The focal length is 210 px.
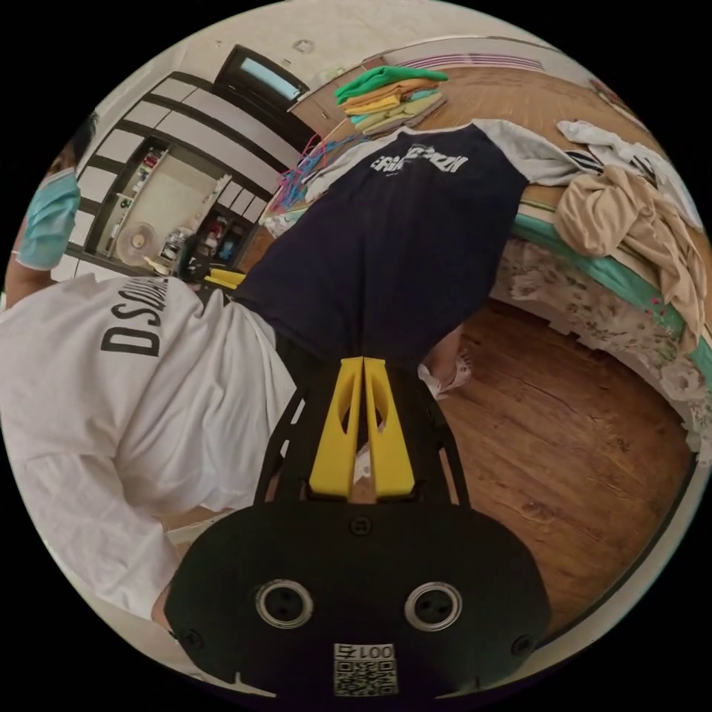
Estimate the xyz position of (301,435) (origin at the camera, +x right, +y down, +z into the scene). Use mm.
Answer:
(-21, 28, 74)

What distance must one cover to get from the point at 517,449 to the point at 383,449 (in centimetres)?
74.4

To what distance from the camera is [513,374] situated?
1.945 ft

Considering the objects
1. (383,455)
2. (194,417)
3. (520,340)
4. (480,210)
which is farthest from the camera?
(520,340)

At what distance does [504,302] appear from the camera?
646 millimetres

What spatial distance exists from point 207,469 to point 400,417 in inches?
8.66

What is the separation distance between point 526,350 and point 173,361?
0.873m

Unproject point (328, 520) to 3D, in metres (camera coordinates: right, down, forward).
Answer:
(-0.008, 0.042, 0.045)

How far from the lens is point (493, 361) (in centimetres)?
64.1

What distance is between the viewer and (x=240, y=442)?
18.9cm

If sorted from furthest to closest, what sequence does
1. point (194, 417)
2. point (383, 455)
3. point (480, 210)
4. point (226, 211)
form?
point (226, 211) → point (480, 210) → point (194, 417) → point (383, 455)

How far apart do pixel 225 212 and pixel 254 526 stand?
3336 mm

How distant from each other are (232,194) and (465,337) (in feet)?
10.554

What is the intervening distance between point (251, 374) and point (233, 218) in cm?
316.8

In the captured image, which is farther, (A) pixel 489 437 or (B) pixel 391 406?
(A) pixel 489 437

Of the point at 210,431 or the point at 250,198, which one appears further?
the point at 250,198

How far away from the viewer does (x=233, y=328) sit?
0.778ft

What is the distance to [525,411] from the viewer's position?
0.547 meters

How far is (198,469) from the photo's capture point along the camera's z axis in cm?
16.3

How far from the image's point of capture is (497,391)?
2.021 feet

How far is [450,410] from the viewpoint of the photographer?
69.6 centimetres

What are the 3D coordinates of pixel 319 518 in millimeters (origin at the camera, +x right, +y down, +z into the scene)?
(-10, 42, 45)

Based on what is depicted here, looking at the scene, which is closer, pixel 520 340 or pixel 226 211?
pixel 520 340
